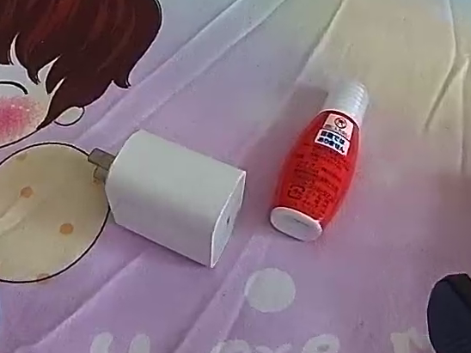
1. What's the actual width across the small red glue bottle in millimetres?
26mm, roughly.
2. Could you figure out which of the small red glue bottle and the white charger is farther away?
The small red glue bottle is the more distant one.
